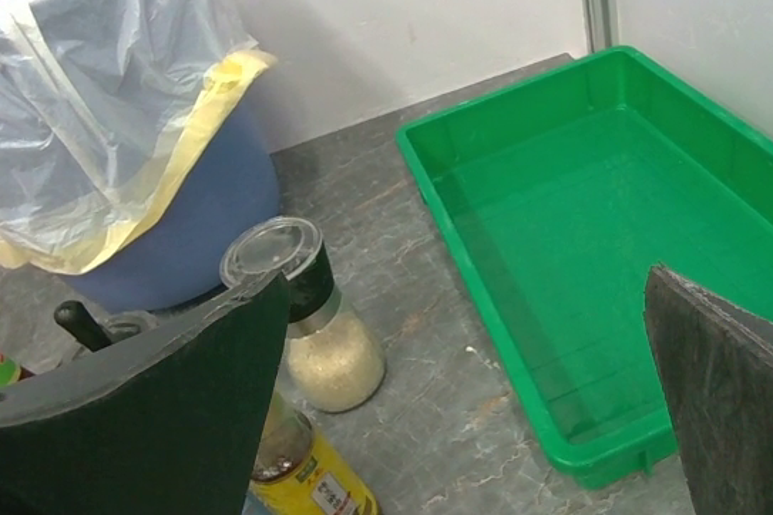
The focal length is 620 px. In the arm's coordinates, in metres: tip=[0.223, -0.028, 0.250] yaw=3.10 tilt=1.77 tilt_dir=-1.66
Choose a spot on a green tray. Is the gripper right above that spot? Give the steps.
Green tray: at (666, 226)
Going straight down, the gripper lands: below the image
Gap right in the image ≈ 0.106 m
Gap up in the image ≈ 0.265 m
Image right, in the arm's axes = (cos(yaw), sin(yaw)) = (cos(3.10), sin(3.10)) = (-0.999, 0.042)
Image up, in the arm's axes = (-sin(yaw), cos(yaw)) = (-0.042, -0.999)
Move = gap right * image right + gap up * image up = 0.106 * (-0.999, 0.042) + 0.265 * (-0.042, -0.999) = (-0.117, -0.260) m
Target = tip + move = (0.223, -0.028) + (-0.117, -0.260) = (0.106, -0.288) m
Distance to move = sqrt((-0.117)^2 + (-0.260)^2) = 0.285 m
Lined up (within 0.02 m)? 0.285 >= 0.02, so no
